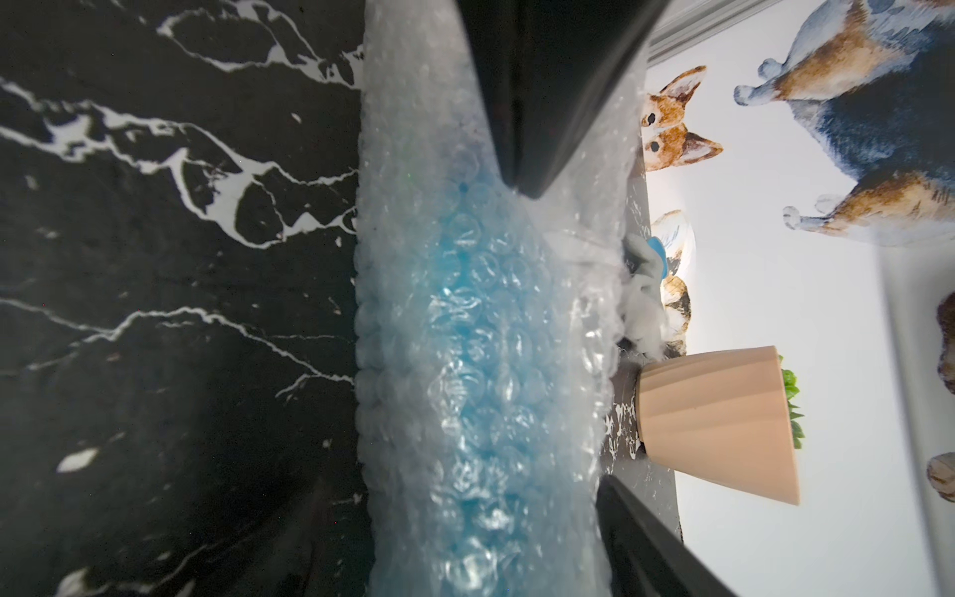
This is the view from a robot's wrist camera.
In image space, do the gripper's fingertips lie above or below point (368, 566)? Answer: Above.
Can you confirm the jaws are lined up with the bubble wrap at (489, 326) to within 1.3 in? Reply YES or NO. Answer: NO.
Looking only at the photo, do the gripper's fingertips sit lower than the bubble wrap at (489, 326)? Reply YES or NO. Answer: YES.
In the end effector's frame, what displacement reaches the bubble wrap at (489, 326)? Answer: Right 0.2 in; up 1.7 in; forward 0.6 in.
